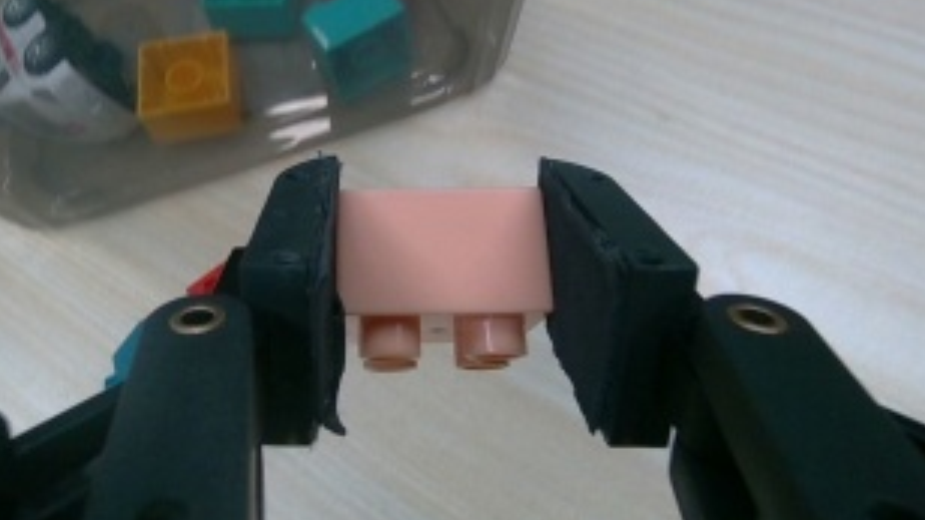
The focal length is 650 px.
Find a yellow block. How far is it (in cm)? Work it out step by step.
Position in the image: (187, 70)
Edges: (139, 94), (237, 80)
Span in the image = √((237 - 139)² + (94 - 80)²) = 99 px
Physical span ≈ 2.7 cm
Depth = focal length × physical span / span in the image = 650 × 2.7 / 99 = 17.7 cm
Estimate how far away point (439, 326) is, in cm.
9.9
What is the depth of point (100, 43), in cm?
15.6
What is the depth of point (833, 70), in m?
0.24
